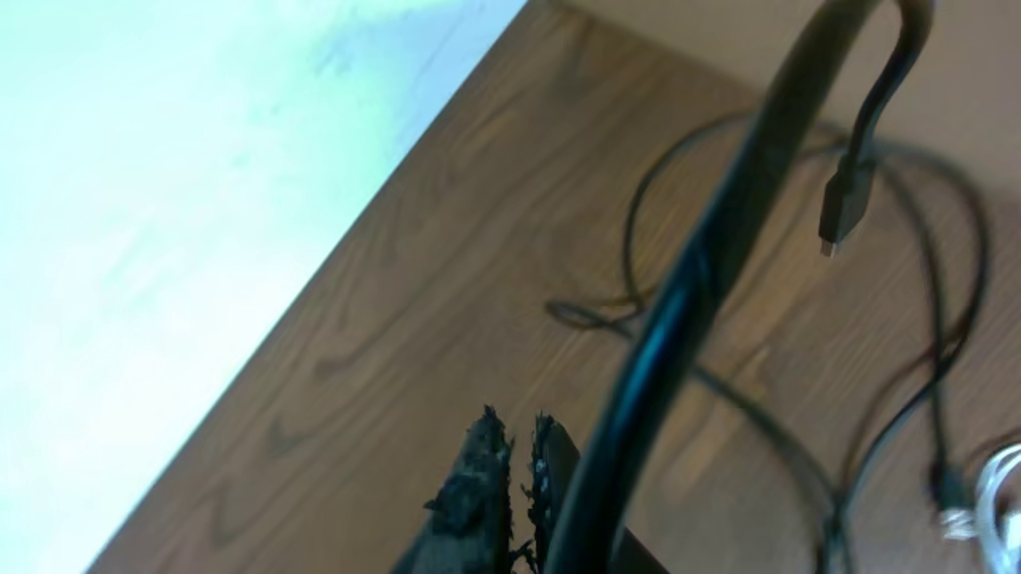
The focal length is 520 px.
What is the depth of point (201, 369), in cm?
44.8
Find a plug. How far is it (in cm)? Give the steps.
Location: (849, 185)
Endpoints: (831, 255), (855, 161)
Span in pixels = sqrt((855 - 831)^2 + (255 - 161)^2) = 97 px
Real span ≈ 6.6 cm
Distance from the camera = focal length * real span / span in pixels = 520 * 6.6 / 97 = 35.4 cm
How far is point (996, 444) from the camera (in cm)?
28.6
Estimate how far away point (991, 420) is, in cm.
29.0
